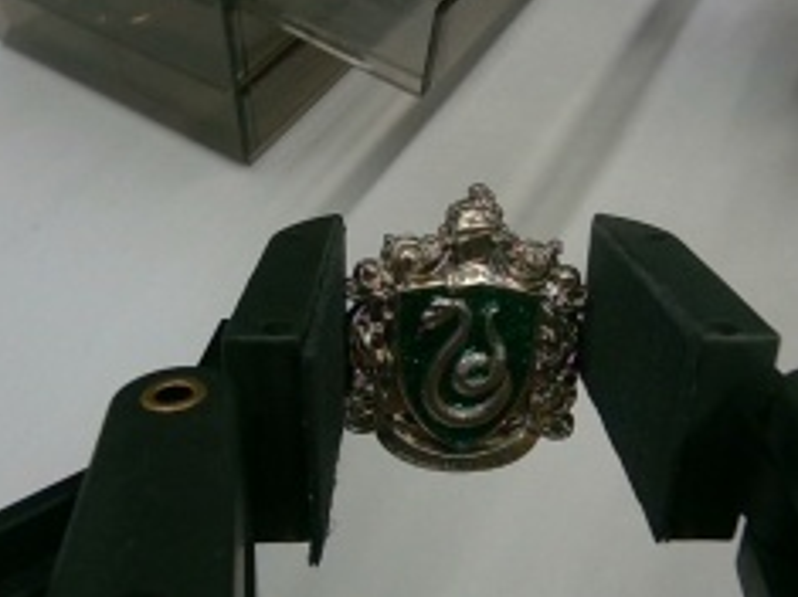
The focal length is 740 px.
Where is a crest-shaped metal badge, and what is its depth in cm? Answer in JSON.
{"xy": [463, 296], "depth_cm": 9.1}
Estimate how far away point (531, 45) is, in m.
0.348
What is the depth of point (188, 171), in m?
0.287
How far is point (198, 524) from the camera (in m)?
0.058
